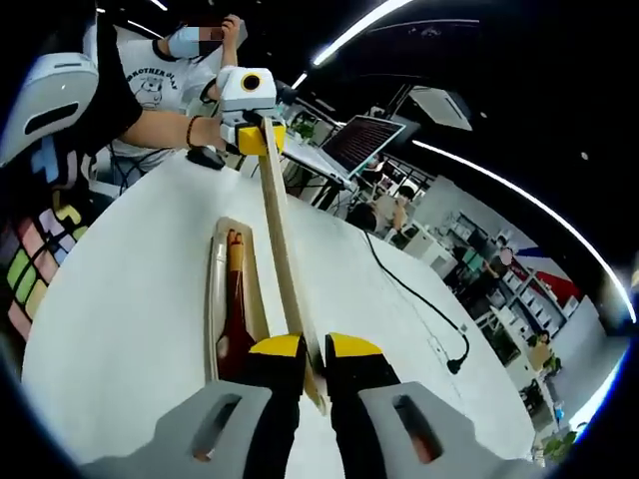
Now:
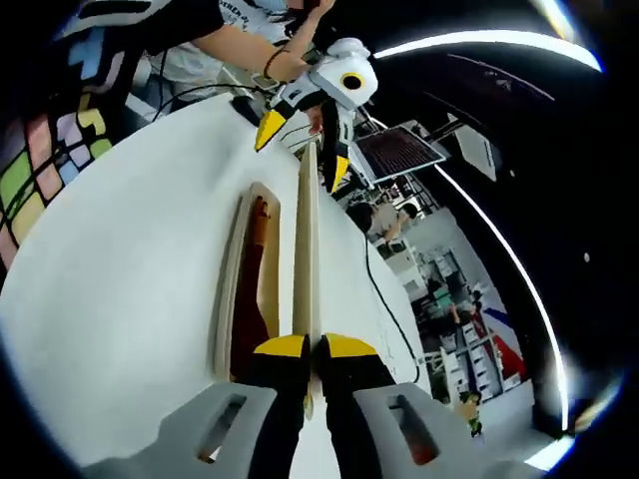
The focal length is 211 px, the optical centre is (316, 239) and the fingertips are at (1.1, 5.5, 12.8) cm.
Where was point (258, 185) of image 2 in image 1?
[224, 220]
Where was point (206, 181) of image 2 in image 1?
[176, 232]
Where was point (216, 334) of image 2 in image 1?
[209, 359]
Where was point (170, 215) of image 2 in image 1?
[148, 269]
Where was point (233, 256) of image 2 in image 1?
[212, 289]
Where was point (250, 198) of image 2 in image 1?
[219, 233]
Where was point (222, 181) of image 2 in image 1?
[192, 229]
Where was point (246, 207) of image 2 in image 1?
[217, 243]
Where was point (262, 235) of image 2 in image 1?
[237, 261]
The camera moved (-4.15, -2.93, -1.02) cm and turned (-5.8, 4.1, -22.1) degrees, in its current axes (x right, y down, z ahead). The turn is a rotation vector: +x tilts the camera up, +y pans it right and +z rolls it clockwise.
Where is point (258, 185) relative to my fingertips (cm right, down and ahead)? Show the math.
Match in image 1: (224, 220)
Lens distortion: too large to triangulate
Depth: about 25.9 cm
Right of the camera: about -7.6 cm
Down from the camera: about -7.0 cm
From the fingertips = (right, down, depth) - fingertips = (-7.6, -7.0, 25.9) - (1.1, 5.5, 12.8) = (-8.7, -12.5, 13.1) cm
Between the fingers? no
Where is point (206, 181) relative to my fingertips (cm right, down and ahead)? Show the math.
Match in image 1: (176, 232)
Lens distortion: too large to triangulate
Depth: about 20.9 cm
Right of the camera: about -12.5 cm
Down from the camera: about -6.6 cm
From the fingertips = (right, down, depth) - fingertips = (-12.5, -6.6, 20.9) - (1.1, 5.5, 12.8) = (-13.6, -12.1, 8.1) cm
Between the fingers? no
